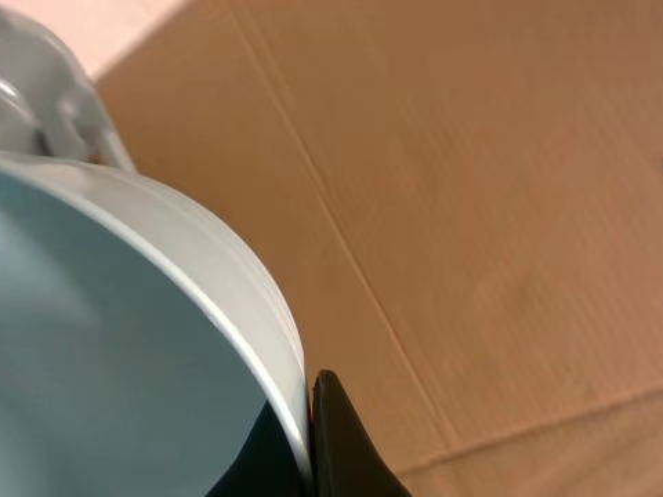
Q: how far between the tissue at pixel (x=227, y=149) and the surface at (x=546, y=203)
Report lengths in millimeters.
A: I can't see the tissue here.
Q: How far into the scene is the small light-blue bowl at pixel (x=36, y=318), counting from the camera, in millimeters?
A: 116 mm
